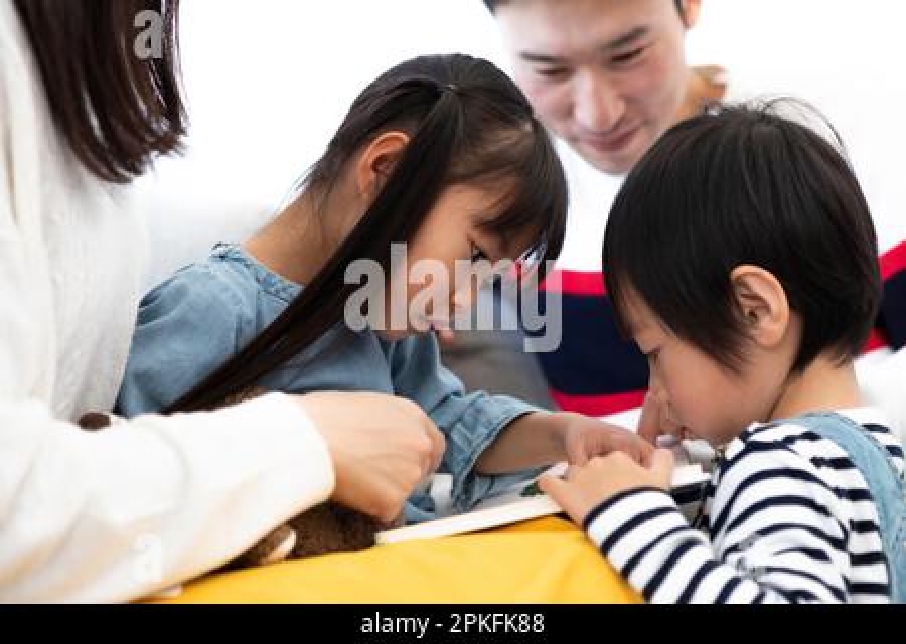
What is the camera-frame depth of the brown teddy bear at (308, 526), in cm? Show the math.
Edges: (78, 419), (377, 535)
Real size across the line of sight ≈ 18.5 cm
Apparent size = sqrt((377 - 78)^2 + (535 - 419)^2) = 321 px
Focal length ≈ 2310 px
Distance from the camera = focal length * real size / apparent size = 2310 * 18.5 / 321 = 133.1 cm
